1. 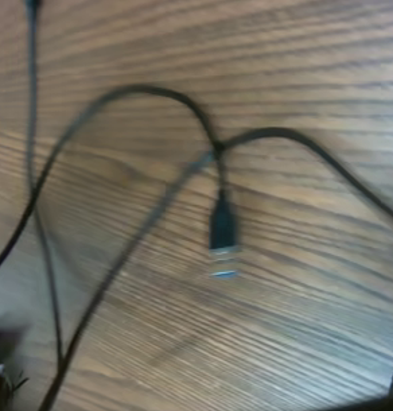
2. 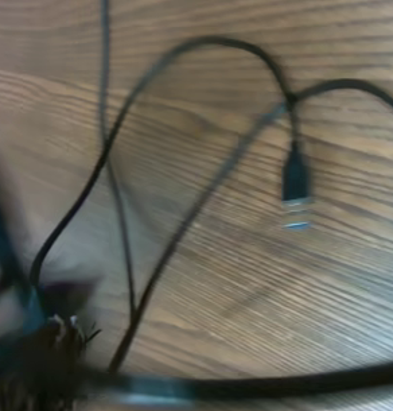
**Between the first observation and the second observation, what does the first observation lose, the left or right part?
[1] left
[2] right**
[1]

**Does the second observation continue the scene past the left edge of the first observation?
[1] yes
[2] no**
[1]

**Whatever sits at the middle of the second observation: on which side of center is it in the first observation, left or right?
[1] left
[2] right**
[1]

